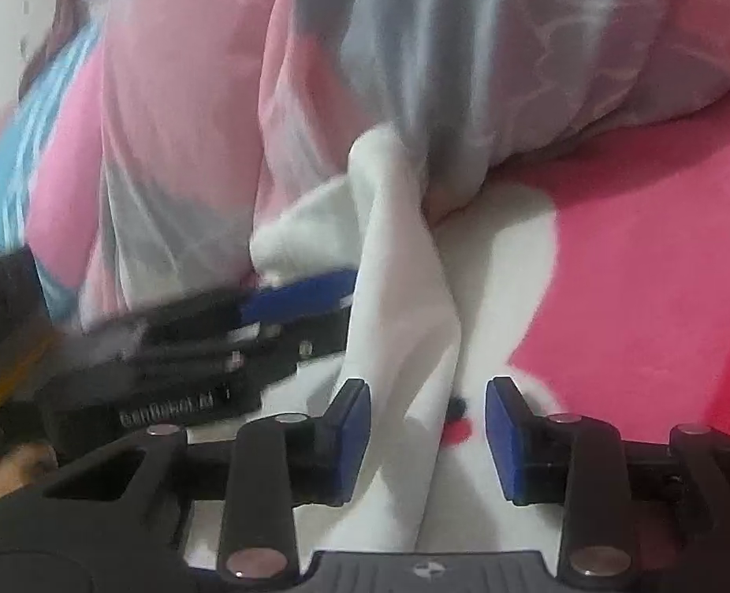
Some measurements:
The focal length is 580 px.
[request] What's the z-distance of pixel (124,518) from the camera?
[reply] Around 6.7 cm.
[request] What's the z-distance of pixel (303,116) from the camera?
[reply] Around 23.3 cm.
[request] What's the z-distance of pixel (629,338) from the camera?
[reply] Around 14.3 cm.
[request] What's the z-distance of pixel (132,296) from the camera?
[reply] Around 45.5 cm.
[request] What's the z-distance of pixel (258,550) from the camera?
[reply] Around 6.5 cm.
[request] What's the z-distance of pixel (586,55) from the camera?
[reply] Around 14.2 cm.
